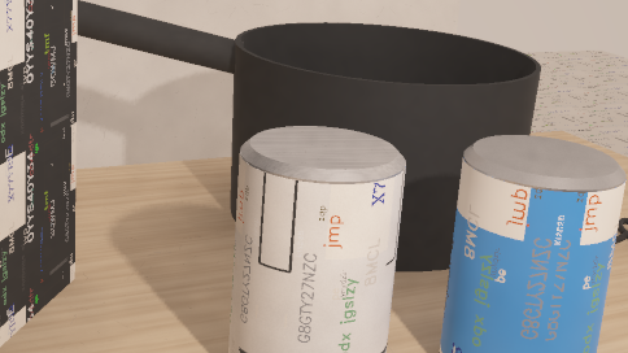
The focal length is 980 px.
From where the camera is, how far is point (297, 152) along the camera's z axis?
16.69 inches

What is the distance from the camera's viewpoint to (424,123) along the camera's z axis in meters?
0.556

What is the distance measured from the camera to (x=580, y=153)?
0.456 metres

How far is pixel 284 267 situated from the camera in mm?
417

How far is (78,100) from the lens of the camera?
36.00 inches

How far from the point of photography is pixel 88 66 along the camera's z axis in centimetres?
90.9

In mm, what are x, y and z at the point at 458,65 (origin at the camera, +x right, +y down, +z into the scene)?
(107, -82, 720)

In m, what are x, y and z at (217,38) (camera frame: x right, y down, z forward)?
(-0.062, -0.089, 0.628)

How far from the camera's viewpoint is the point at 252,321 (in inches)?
17.06

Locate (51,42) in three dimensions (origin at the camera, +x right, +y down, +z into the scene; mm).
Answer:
(-127, -65, 473)

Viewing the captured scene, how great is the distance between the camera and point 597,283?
43.9cm

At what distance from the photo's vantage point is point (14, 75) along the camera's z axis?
44.2 centimetres
